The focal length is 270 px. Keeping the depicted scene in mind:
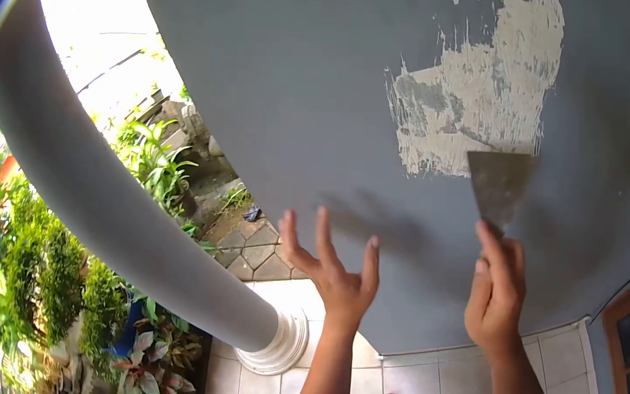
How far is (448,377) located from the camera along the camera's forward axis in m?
0.98

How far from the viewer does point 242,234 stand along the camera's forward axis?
6.880ft

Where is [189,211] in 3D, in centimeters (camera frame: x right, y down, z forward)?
(-120.3, 12.2, 234.4)

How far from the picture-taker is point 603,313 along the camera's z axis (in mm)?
580

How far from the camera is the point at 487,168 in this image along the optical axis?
217mm

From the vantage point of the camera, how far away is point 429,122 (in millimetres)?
244

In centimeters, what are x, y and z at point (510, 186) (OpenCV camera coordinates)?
(19.0, -1.3, 21.1)

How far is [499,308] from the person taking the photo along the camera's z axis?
196mm

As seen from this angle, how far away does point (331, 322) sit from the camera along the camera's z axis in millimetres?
320

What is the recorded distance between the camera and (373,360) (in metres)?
1.18

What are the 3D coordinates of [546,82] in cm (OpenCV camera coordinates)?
(22.3, -12.3, 17.2)

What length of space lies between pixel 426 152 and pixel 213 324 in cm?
122.4

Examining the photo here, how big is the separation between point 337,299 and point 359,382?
1.19 m

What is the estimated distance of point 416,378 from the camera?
104.1 centimetres
